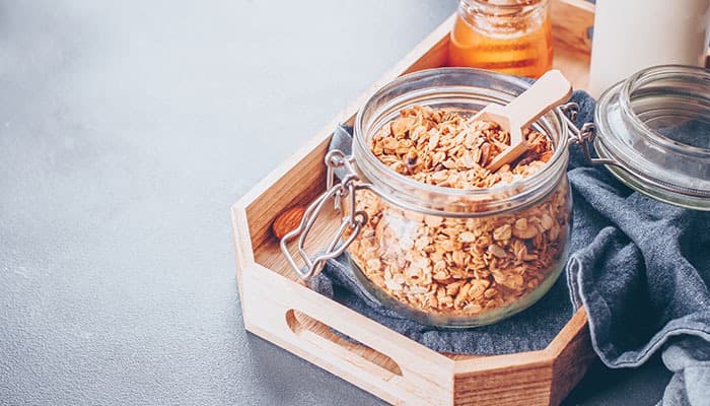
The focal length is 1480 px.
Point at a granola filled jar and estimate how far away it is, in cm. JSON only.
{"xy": [450, 202], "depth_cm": 68.0}
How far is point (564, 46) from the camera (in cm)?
93.3
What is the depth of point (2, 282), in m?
0.809
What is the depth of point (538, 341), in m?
0.731
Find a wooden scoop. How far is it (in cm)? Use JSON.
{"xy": [525, 113], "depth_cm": 71.6}
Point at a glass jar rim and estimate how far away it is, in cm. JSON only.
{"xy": [444, 191], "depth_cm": 67.6}
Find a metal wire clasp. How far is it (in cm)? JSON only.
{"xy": [317, 207], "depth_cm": 69.6}
